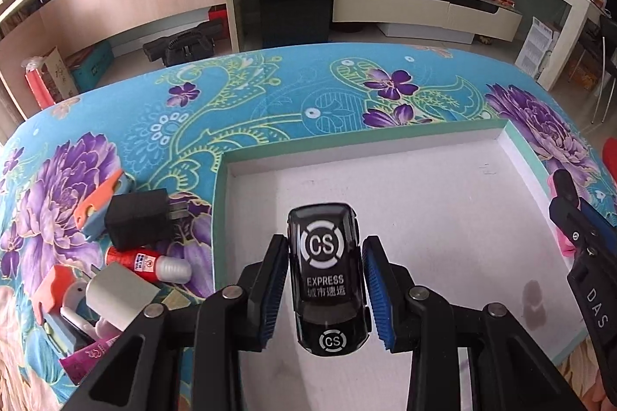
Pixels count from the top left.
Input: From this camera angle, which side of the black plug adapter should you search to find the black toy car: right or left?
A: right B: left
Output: A: right
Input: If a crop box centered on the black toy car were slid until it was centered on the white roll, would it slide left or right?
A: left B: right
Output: A: left
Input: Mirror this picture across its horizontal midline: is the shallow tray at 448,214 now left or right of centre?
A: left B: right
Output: B: right
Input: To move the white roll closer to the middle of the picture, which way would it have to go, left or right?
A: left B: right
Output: B: right
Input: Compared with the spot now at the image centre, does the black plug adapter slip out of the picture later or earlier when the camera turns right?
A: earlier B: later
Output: A: earlier
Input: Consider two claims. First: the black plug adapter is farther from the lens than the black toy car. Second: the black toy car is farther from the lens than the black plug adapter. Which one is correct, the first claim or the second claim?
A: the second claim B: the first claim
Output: B: the first claim
